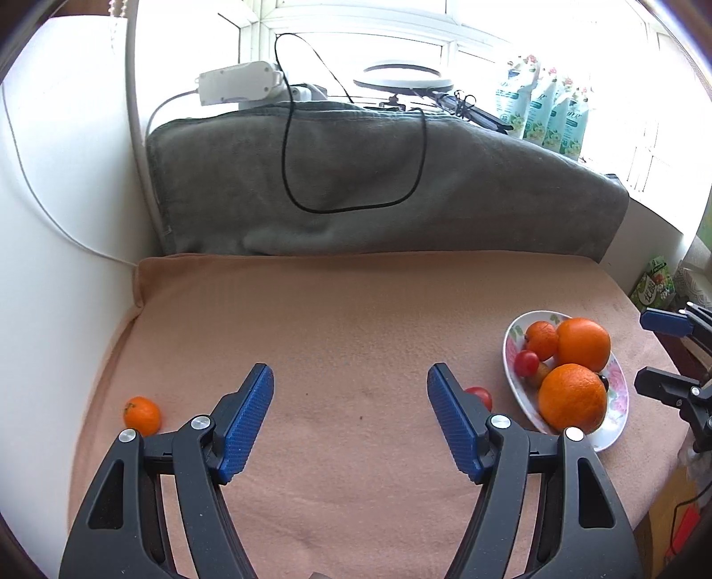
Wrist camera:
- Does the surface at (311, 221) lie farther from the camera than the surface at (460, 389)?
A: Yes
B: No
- A
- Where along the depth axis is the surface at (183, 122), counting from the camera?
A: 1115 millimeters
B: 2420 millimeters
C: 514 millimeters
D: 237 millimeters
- D
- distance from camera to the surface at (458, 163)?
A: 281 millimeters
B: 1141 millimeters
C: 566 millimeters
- A
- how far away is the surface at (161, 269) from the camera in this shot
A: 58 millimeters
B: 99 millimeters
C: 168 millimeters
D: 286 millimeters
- D
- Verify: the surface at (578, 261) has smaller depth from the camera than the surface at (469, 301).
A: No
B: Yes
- A
